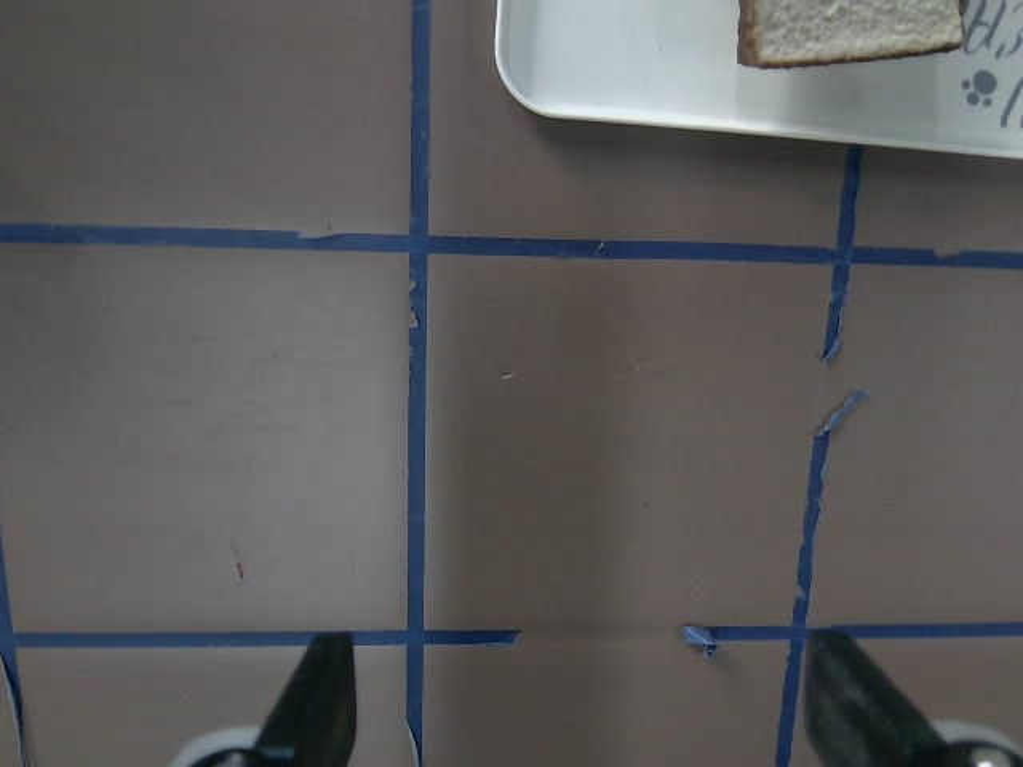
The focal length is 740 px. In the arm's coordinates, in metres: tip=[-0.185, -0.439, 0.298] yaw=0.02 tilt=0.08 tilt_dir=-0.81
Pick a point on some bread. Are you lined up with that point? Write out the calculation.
Bread: at (784, 32)
Where the gripper would land: (509, 398)
Offset right in the picture ≈ 0.135 m
Offset up in the picture ≈ 0.195 m
Picture right, in the arm's axes = (cos(yaw), sin(yaw)) = (cos(0.02), sin(0.02)) = (1.000, 0.020)
Picture up, in the arm's axes = (-sin(yaw), cos(yaw)) = (-0.020, 1.000)
Move = offset right × picture right + offset up × picture up = 0.135 × (1.000, 0.020) + 0.195 × (-0.020, 1.000) = (0.131, 0.198) m
New position = tip + move = (-0.185, -0.439) + (0.131, 0.198) = (-0.054, -0.241) m
Length of the move = √(0.131² + 0.198²) = 0.237 m
Lined up (within 0.02 m)? 0.237 ≥ 0.02, so no
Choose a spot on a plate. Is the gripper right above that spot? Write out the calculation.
Plate: at (644, 63)
Where the gripper would land: (509, 398)
Offset right in the picture ≈ 0.080 m
Offset up in the picture ≈ 0.196 m
Picture right, in the arm's axes = (cos(yaw), sin(yaw)) = (cos(0.02), sin(0.02)) = (1.000, 0.020)
Picture up, in the arm's axes = (-sin(yaw), cos(yaw)) = (-0.020, 1.000)
Move = offset right × picture right + offset up × picture up = 0.080 × (1.000, 0.020) + 0.196 × (-0.020, 1.000) = (0.076, 0.198) m
New position = tip + move = (-0.185, -0.439) + (0.076, 0.198) = (-0.109, -0.241) m
Length of the move = √(0.076² + 0.198²) = 0.212 m
Lined up (within 0.02 m)? 0.212 ≥ 0.02, so no
